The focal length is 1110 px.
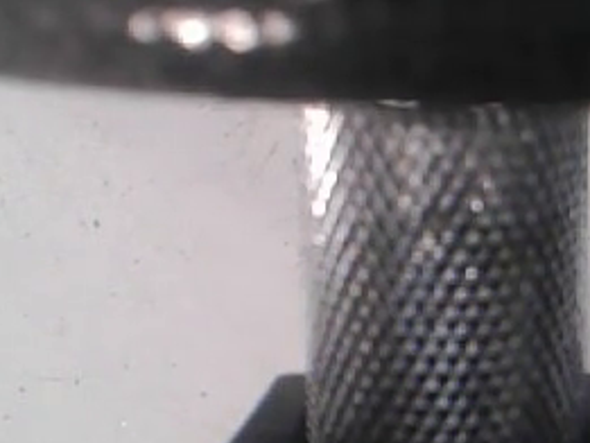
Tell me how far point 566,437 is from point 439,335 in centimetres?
1.7

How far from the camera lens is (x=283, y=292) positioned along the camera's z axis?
0.186 m

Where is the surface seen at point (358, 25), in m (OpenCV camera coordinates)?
(0.004, -0.011, 0.065)

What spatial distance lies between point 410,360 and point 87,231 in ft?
0.410

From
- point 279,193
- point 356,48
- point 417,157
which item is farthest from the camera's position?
point 279,193

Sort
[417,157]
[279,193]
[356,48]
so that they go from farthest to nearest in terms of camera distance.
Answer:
1. [279,193]
2. [417,157]
3. [356,48]

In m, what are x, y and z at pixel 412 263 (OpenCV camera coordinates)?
(0.009, 0.003, 0.088)

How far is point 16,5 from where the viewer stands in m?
0.074

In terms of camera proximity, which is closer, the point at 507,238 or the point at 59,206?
the point at 507,238

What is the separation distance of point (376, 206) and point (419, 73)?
0.024 m

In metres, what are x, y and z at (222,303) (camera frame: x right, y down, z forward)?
(-0.012, 0.014, 0.192)

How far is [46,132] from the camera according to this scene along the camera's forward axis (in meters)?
0.211

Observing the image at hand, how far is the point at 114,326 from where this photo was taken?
7.92 inches

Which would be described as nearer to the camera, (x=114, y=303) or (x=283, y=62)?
(x=283, y=62)

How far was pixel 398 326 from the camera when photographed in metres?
0.089

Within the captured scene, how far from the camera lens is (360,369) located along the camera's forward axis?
0.092 m

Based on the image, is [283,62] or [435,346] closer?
[283,62]

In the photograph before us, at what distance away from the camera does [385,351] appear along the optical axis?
9.0 centimetres

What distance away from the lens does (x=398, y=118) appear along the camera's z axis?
0.281ft

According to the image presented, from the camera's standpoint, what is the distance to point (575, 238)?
91 mm
